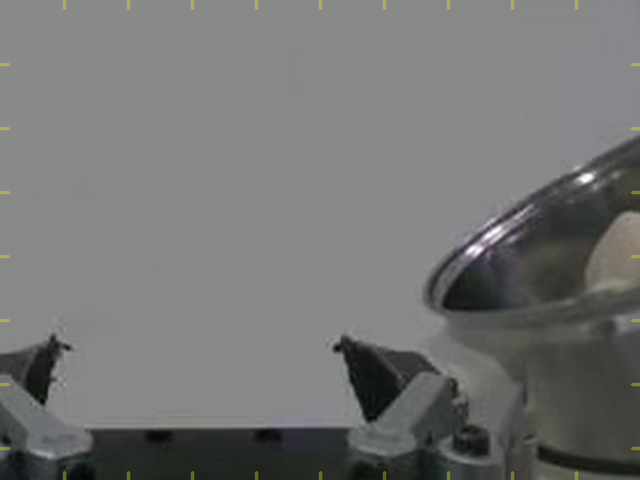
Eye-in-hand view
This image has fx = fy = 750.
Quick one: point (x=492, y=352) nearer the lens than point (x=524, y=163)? yes
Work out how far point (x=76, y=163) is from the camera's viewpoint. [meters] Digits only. 0.566
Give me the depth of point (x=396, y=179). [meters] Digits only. 0.608
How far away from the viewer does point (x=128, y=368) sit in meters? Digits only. 0.595
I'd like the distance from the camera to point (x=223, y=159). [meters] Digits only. 0.584
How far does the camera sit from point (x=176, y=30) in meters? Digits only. 0.564
